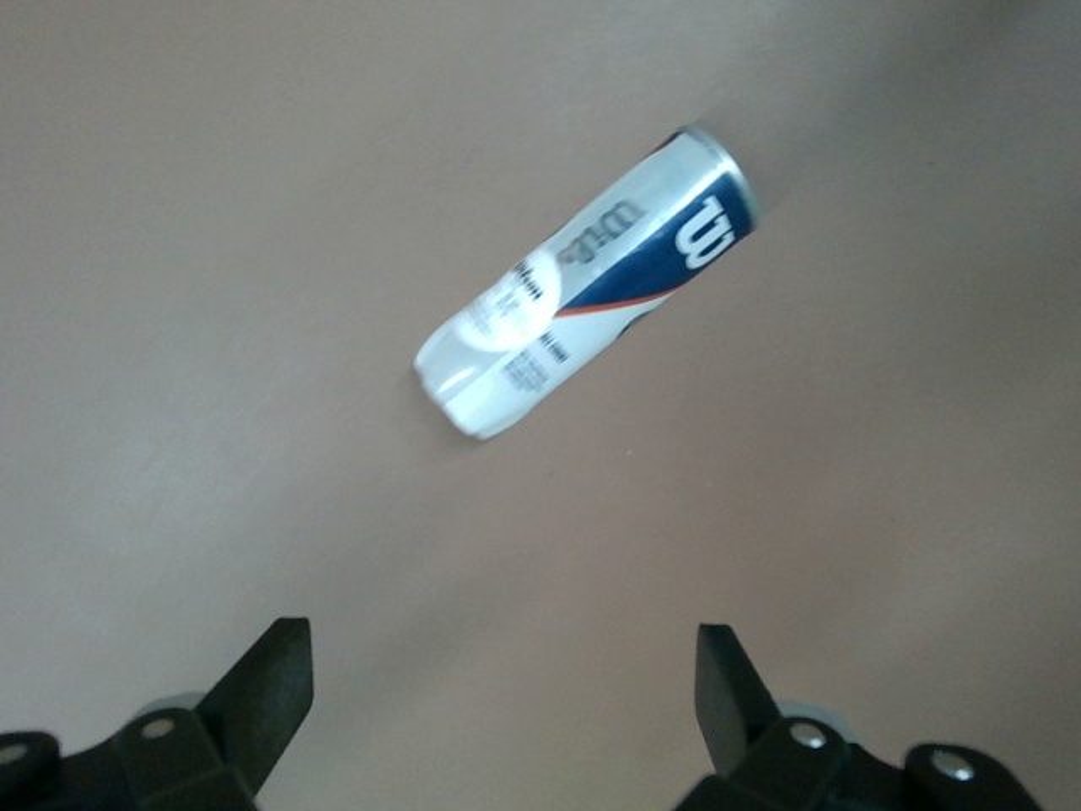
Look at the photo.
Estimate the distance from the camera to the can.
The can sits about 36.2 centimetres away.
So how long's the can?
Around 21.2 centimetres long.
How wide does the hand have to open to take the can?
About 6.8 centimetres.
